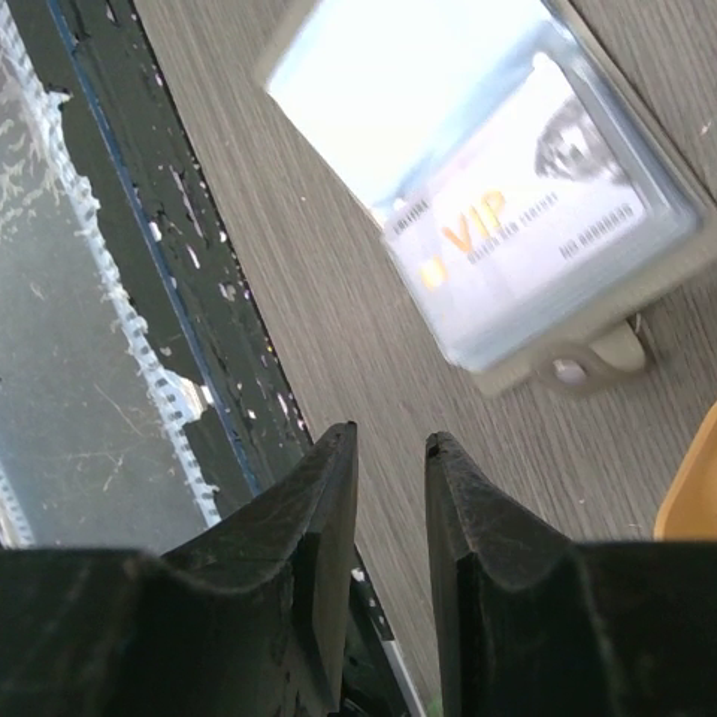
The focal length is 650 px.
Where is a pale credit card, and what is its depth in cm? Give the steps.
Pixel: (529, 202)
Edges: (460, 149), (553, 283)
Apparent size = sqrt((553 - 460)^2 + (283 - 149)^2) = 163 px
Physical size ≈ 5.3 cm
Depth = focal length * physical size / apparent size = 650 * 5.3 / 163 = 21.1 cm
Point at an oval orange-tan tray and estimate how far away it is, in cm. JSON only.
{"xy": [710, 511], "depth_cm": 19.3}
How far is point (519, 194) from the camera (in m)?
0.202
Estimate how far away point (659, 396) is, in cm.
20.8
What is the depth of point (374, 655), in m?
0.341
